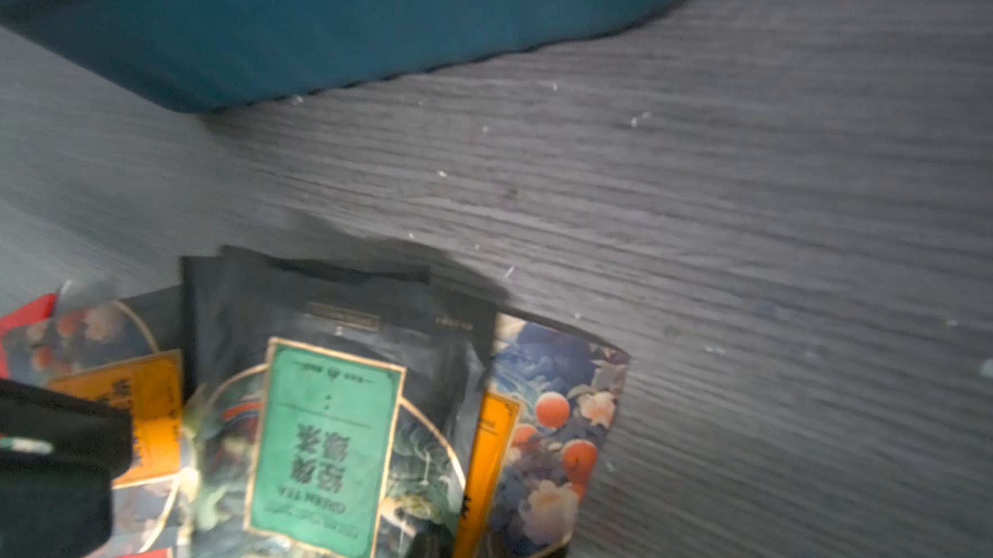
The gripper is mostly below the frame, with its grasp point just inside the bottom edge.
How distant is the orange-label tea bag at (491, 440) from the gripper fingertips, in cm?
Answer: About 2.9 cm.
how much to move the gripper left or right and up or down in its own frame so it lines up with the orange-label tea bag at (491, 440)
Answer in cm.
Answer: 0.5 cm to the right, then 2.7 cm up.
